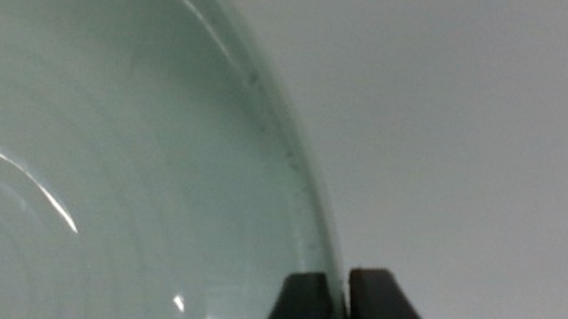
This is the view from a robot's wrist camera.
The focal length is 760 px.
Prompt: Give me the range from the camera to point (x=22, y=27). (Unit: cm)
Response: around 18.2 cm

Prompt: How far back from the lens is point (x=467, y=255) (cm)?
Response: around 26.1 cm

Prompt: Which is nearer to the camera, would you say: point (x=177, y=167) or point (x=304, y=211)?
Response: point (x=177, y=167)

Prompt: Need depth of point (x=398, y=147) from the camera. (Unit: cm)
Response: around 26.6 cm

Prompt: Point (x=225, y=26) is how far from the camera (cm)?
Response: around 28.1 cm

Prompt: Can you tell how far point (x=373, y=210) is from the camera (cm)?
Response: around 26.7 cm

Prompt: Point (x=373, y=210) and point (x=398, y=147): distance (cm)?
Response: around 2.4 cm

